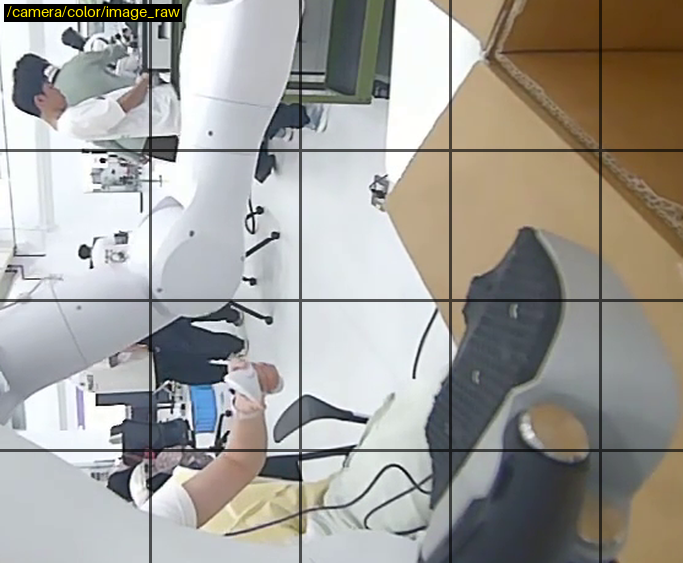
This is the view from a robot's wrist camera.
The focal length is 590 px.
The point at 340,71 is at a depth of 2.18 m.
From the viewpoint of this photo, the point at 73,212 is 5.84 m away.
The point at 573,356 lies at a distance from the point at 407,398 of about 0.98 m.
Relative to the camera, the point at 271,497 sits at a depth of 1.26 m.
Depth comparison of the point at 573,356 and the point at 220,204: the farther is the point at 220,204.
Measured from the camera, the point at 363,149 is 2.48 m away.
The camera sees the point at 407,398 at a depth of 1.05 m.
